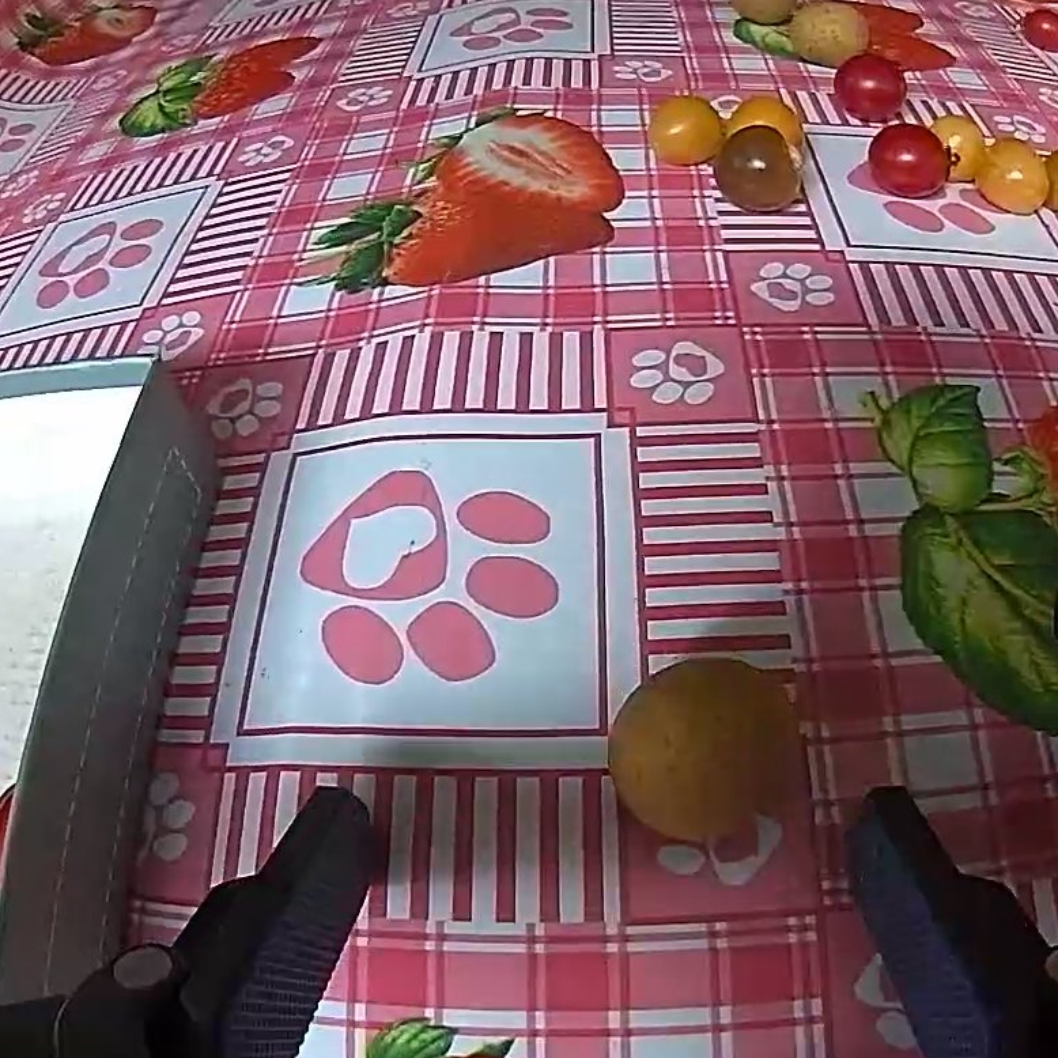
Question: gripper aperture needed for the yellow fruit @ <703, 745>? Give it in m. Round it. Just the number.
Answer: 0.03

Question: Depth-wise, the yellow fruit @ <703, 745> or the yellow tomato @ <687, 125>: which comes first?
Answer: yellow fruit

